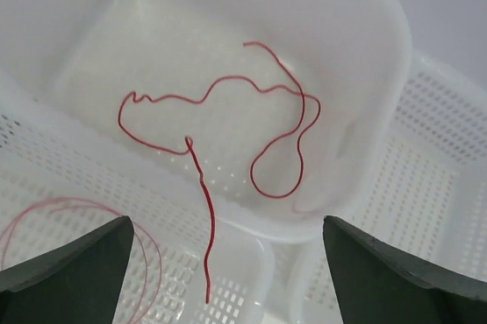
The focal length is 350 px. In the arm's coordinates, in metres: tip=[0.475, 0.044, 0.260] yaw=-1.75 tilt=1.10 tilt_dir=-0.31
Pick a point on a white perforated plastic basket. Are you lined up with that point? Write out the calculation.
White perforated plastic basket: pixel (9, 164)
Going straight down, the gripper lands at: (173, 241)
Error right in the picture ≈ -0.172 m
Error up in the picture ≈ 0.078 m
Picture right, in the arm's axes = (cos(yaw), sin(yaw)) = (cos(-1.75), sin(-1.75)) = (-0.178, -0.984)
Picture up, in the arm's axes = (-sin(yaw), cos(yaw)) = (0.984, -0.178)
Move = error right × picture right + error up × picture up = -0.172 × (-0.178, -0.984) + 0.078 × (0.984, -0.178) = (0.107, 0.155) m
Goal = tip + move = (0.475, 0.044) + (0.107, 0.155) = (0.582, 0.199) m
Distance to move = √(0.107² + 0.155²) = 0.188 m
Lined up (within 0.02 m)? 0.188 ≥ 0.02, so no
